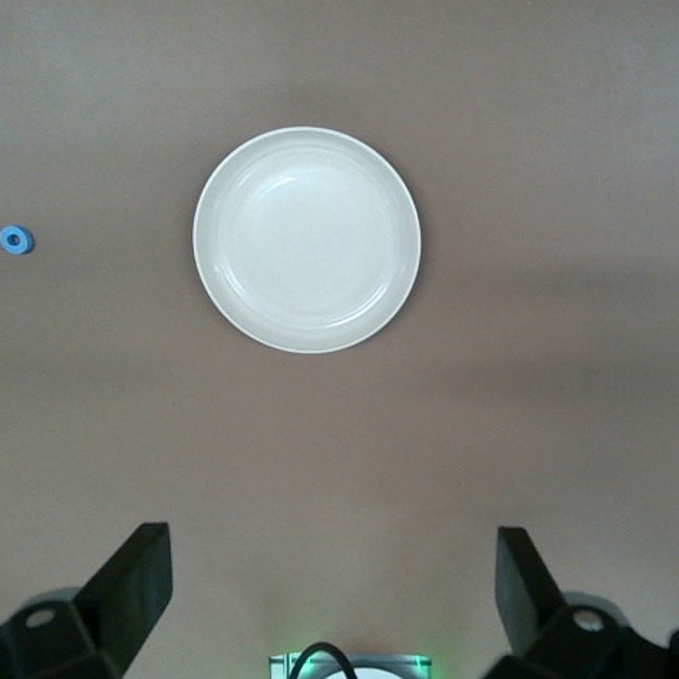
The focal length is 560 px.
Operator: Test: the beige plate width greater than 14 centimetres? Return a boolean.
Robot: True
